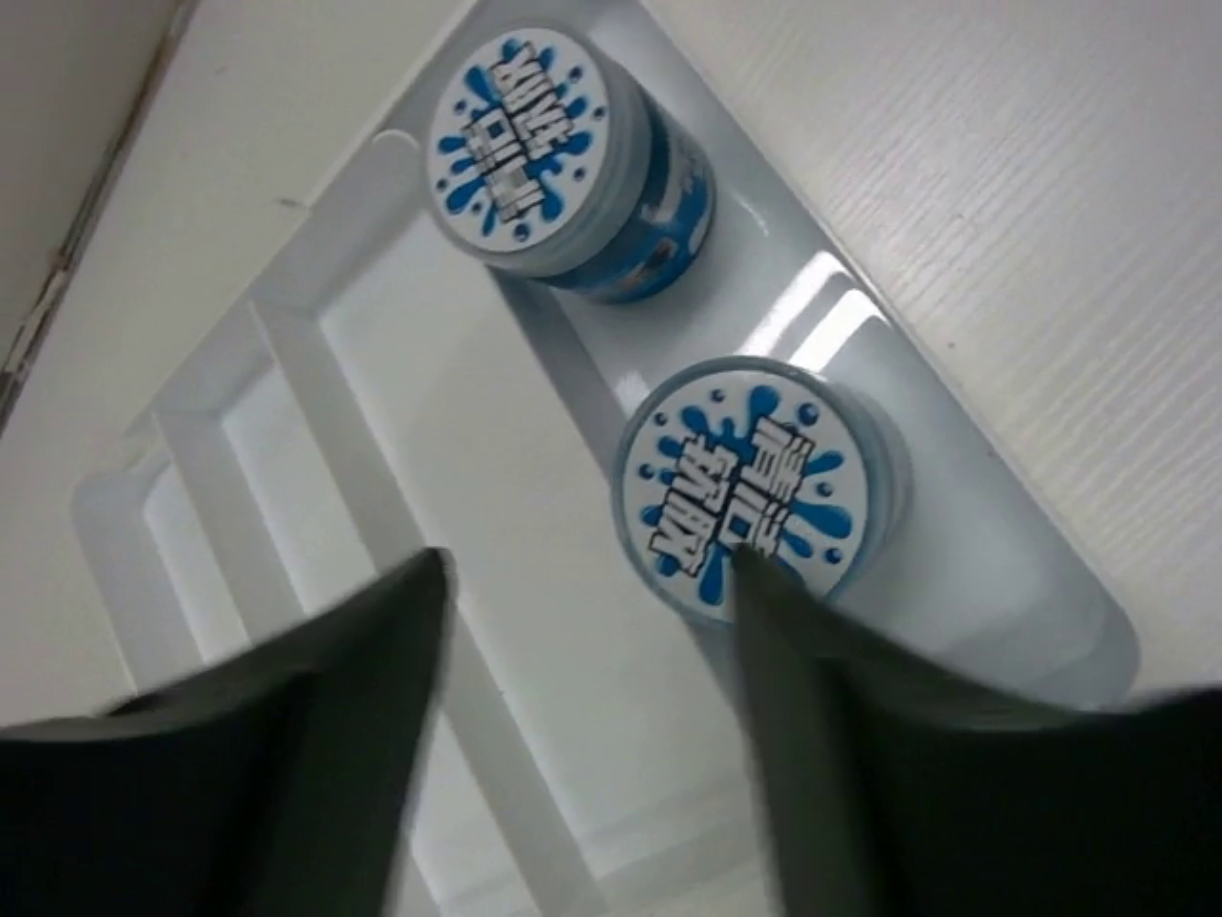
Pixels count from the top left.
A grasp on the round jar at column 566, row 180 requires a jaw opening of about six centimetres.
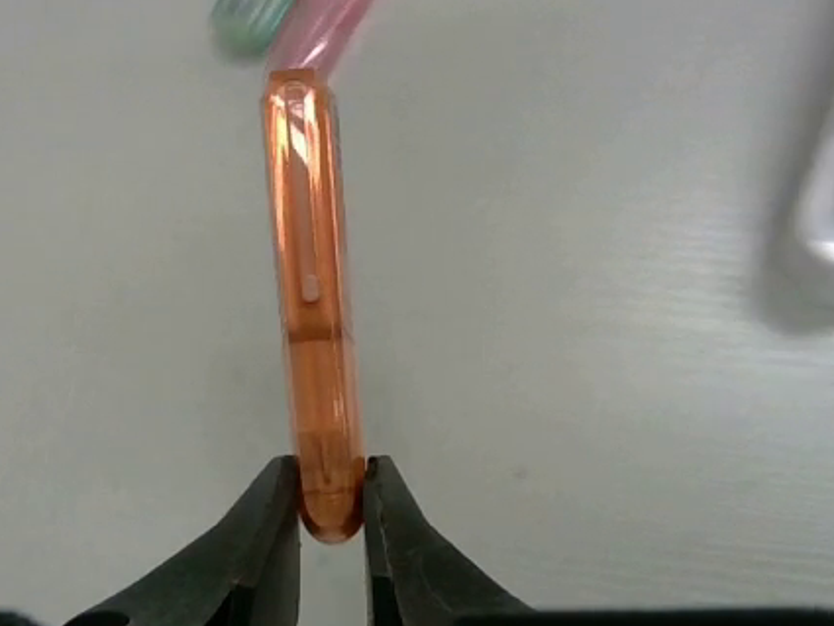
A grasp on the orange-capped highlighter requires a jaw opening of about one centimetre.
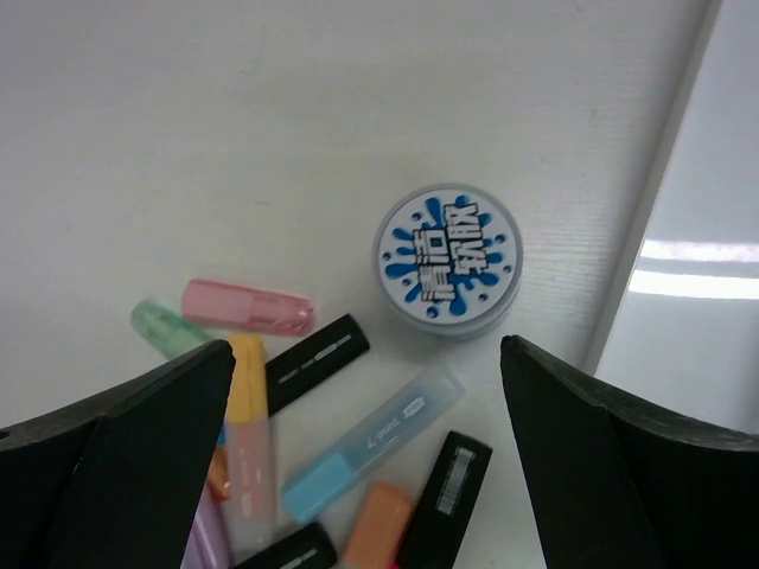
A grasp on the highlighter at column 404, row 415 requires a jaw opening of about two centimetres.
